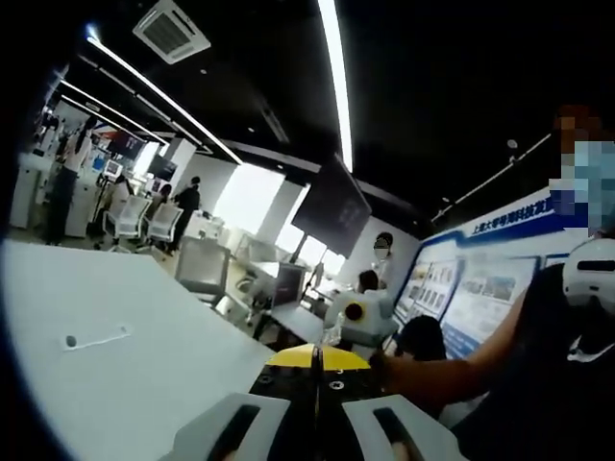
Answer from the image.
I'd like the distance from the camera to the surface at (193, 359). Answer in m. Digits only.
0.47
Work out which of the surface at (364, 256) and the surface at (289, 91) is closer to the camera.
surface at (289, 91)
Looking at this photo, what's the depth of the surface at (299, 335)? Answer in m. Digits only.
0.81
